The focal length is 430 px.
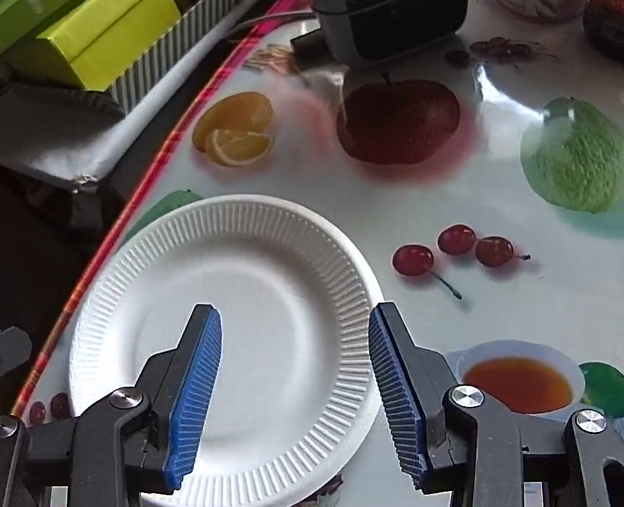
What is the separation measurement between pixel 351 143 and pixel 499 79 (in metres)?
0.115

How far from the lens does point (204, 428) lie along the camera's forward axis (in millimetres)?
192

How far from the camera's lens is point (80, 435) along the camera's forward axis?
6.6 centimetres

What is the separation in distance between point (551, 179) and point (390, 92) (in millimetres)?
126

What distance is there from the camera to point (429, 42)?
0.274m

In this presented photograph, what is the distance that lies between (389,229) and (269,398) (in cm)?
10.6

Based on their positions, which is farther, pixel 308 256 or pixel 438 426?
pixel 308 256

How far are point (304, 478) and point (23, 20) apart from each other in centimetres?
44.0

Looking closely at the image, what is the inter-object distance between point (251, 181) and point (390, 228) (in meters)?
0.097

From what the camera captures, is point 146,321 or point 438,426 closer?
point 438,426

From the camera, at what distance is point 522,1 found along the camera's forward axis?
27.4 centimetres

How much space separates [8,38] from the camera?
0.301 m

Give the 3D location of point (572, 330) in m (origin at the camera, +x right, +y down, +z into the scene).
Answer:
(0.121, 0.039, 0.171)

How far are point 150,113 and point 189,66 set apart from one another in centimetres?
7.0

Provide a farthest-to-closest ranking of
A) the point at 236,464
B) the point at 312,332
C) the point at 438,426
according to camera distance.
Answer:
1. the point at 312,332
2. the point at 236,464
3. the point at 438,426

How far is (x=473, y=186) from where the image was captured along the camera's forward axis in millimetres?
223

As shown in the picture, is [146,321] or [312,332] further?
[146,321]

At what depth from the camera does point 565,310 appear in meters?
0.176

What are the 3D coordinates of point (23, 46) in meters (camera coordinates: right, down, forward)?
(-0.316, -0.218, 0.349)

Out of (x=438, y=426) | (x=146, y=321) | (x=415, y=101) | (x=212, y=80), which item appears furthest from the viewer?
(x=212, y=80)

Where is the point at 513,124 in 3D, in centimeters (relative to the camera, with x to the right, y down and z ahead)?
(12.6, -7.6, 23.5)

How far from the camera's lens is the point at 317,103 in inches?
11.39

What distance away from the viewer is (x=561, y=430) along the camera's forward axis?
7.4cm
